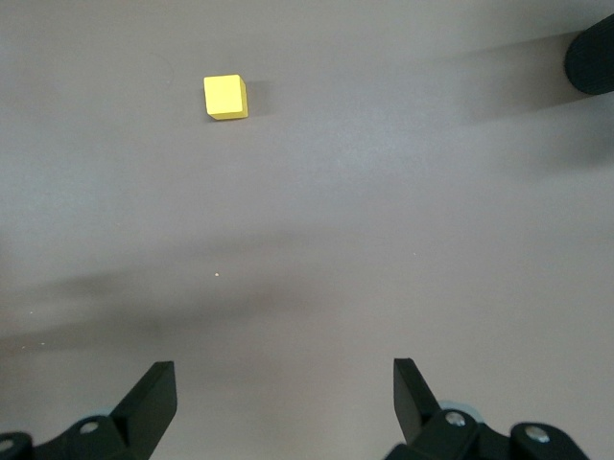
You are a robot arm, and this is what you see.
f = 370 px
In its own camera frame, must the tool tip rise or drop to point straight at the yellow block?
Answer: up
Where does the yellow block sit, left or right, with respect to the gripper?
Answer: left
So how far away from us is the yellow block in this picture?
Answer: about 50.1 centimeters
